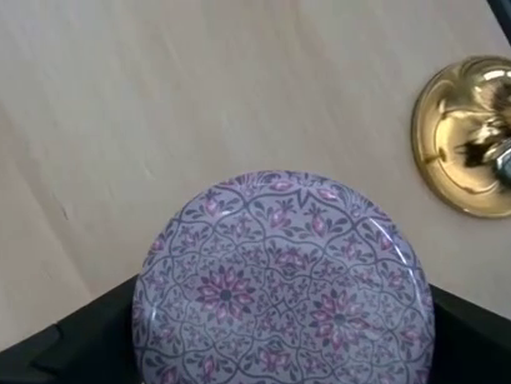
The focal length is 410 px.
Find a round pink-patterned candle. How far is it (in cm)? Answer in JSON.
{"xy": [282, 300], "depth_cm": 7.8}
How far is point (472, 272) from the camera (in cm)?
31.6
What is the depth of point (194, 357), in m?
0.077
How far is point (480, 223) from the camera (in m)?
0.320
